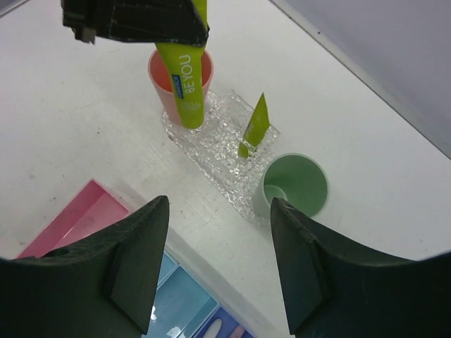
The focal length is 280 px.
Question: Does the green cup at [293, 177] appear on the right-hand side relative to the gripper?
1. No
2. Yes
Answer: 2. Yes

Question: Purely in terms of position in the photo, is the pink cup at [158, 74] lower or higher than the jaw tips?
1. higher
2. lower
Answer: 1. higher

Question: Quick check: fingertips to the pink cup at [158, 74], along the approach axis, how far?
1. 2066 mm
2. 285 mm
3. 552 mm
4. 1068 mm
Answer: 2. 285 mm

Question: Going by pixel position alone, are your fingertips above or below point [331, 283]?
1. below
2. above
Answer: 2. above

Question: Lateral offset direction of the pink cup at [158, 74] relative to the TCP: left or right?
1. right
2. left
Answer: 2. left

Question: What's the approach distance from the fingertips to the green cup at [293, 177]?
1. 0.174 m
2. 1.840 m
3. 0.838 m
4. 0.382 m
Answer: 1. 0.174 m

